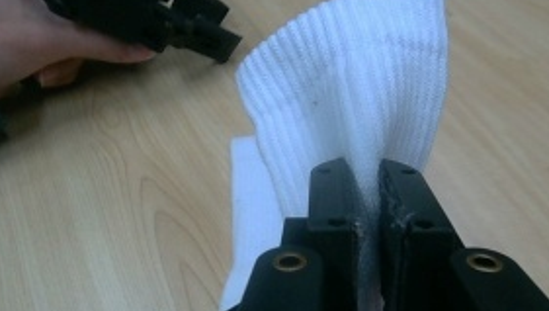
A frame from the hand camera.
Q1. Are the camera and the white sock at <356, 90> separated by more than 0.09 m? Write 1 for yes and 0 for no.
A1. 1

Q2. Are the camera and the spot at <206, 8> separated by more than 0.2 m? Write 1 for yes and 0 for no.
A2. 1

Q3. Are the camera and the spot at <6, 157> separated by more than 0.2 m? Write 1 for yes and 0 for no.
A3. 1

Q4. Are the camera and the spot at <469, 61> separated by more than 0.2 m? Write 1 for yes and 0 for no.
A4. 1

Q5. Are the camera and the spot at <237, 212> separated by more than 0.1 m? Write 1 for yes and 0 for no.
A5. 1

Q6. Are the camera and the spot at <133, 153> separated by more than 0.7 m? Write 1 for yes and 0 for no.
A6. 0

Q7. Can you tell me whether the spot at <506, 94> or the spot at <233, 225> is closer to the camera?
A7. The spot at <233, 225> is closer to the camera.

